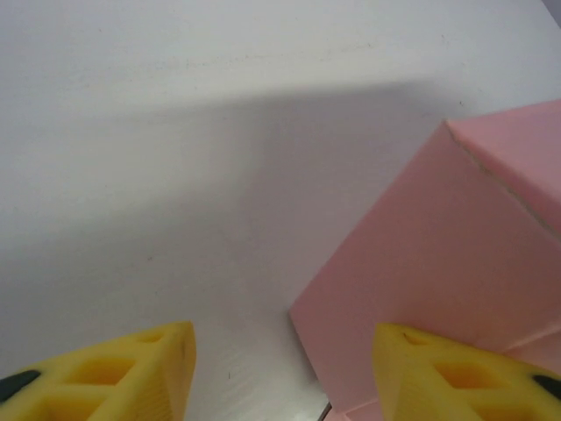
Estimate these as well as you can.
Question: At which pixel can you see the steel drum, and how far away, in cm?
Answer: The camera can't see the steel drum from here.

